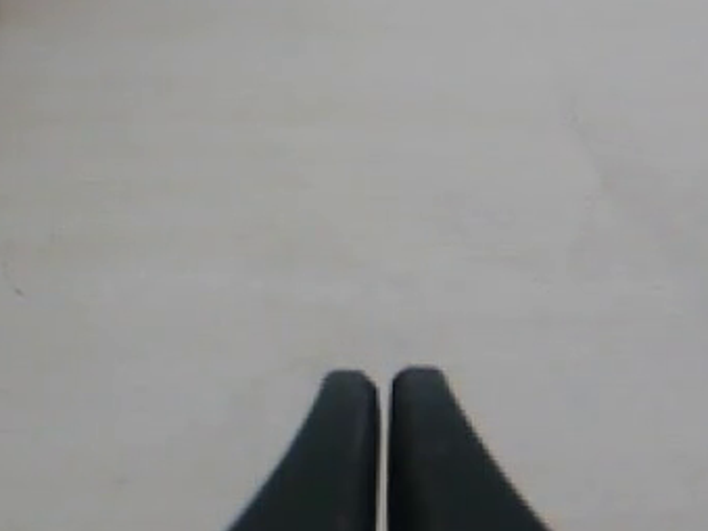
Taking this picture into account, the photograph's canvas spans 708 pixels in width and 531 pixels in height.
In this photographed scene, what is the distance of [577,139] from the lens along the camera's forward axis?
0.443m

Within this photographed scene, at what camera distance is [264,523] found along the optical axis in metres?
0.085

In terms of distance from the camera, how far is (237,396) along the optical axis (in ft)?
1.119

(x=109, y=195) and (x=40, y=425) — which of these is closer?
(x=40, y=425)

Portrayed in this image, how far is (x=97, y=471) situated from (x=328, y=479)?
0.245m

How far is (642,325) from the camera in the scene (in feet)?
1.185

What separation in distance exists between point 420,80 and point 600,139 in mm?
90

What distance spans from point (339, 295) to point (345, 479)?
0.282 m

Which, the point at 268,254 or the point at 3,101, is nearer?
the point at 268,254

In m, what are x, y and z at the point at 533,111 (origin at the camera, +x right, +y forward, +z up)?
(0.081, 0.459, 0.069)

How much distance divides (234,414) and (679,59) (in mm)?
290

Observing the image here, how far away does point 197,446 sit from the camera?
1.072 feet

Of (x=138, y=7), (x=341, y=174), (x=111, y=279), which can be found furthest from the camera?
(x=138, y=7)

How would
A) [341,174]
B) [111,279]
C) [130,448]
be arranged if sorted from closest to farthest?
1. [130,448]
2. [111,279]
3. [341,174]

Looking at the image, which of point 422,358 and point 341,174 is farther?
point 341,174

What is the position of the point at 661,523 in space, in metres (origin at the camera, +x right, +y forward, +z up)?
(0.089, 0.304, -0.074)

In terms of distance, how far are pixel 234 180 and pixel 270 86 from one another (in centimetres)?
7.2

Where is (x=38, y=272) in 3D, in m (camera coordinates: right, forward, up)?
(-0.115, 0.385, -0.002)

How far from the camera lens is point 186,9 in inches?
20.90

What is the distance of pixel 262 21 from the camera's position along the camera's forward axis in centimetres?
52.0

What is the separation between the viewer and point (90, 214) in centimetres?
40.8

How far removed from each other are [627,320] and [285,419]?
12.4 cm

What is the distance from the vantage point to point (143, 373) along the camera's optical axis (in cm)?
34.8
